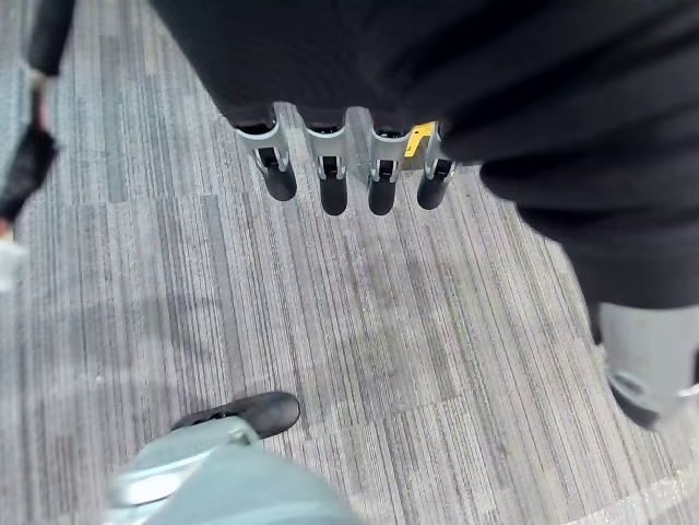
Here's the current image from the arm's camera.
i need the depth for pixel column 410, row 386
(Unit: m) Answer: ~0.610 metres.
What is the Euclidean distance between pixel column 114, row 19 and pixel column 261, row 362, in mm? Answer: ~708 millimetres.
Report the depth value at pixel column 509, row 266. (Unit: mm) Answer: ~732 millimetres.
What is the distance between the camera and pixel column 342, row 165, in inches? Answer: ~5.9 inches.
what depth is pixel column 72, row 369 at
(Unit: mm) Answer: ~496 millimetres.
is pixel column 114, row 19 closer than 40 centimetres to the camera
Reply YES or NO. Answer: NO.
